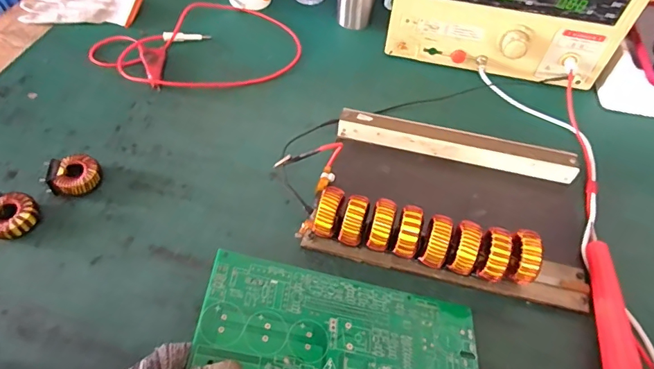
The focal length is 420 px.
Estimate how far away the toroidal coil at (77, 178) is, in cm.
49.2
